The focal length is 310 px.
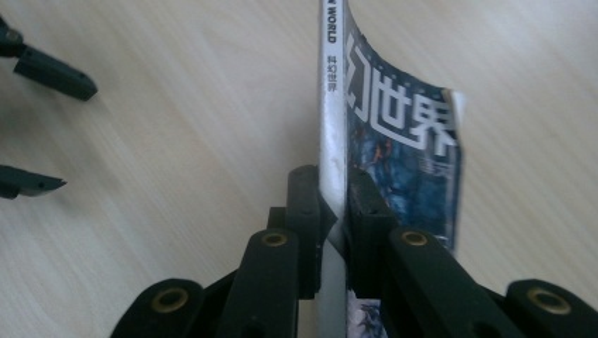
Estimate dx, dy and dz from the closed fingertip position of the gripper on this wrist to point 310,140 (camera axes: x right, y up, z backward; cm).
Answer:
(0.1, 2.8, -11.6)

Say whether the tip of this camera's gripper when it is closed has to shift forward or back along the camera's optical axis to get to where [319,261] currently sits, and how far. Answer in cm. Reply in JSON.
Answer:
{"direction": "back", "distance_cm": 3.1}

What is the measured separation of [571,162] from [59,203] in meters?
0.39

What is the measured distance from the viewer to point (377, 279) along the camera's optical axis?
0.263 feet

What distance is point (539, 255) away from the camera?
22.9cm

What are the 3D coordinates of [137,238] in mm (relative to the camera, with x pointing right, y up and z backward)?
(-107, -47, -204)

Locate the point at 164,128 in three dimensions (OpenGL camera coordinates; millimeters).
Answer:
(-96, 29, -220)

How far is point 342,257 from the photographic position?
0.274 feet

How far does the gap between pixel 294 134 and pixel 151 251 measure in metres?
0.13

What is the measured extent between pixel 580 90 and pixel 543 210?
0.12m

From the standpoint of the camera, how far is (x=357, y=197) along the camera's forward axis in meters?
0.09

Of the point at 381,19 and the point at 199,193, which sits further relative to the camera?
the point at 381,19

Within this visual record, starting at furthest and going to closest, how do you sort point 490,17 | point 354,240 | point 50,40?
point 490,17, point 50,40, point 354,240

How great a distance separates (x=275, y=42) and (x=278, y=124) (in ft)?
0.22

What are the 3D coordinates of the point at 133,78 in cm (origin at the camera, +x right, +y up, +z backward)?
(-12.2, 6.7, -22.5)

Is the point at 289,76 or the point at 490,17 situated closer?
the point at 289,76

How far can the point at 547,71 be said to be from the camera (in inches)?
10.33

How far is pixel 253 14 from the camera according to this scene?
0.803ft

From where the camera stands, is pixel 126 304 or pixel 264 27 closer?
pixel 126 304

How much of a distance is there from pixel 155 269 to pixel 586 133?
351 millimetres

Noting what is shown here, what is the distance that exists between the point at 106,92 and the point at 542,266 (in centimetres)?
34.7

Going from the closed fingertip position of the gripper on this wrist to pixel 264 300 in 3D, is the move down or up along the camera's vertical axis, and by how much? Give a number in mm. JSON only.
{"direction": "down", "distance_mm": 17}

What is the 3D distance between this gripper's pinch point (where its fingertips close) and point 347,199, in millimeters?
22

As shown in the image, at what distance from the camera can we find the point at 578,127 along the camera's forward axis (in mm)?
254

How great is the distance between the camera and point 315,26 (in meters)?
0.25

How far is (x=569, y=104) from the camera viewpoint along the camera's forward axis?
25.8 cm

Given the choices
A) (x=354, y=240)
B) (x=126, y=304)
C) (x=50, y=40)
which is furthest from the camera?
(x=50, y=40)
